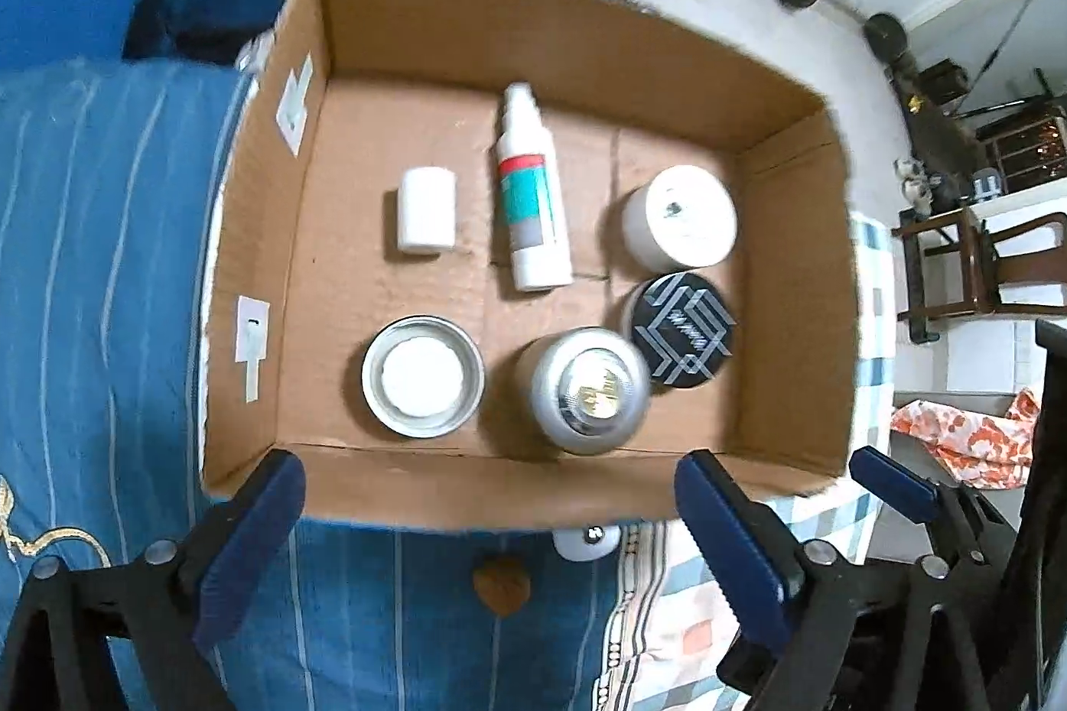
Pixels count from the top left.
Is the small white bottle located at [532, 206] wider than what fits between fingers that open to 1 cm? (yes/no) yes
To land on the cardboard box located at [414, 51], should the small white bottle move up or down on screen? up
